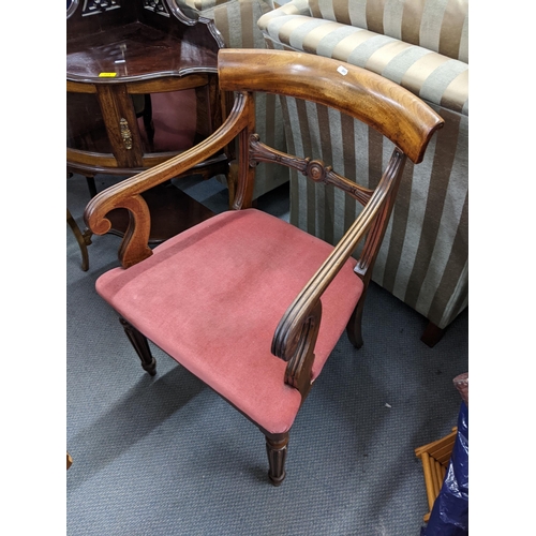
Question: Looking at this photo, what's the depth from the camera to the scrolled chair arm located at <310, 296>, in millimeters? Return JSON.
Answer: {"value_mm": 1106}

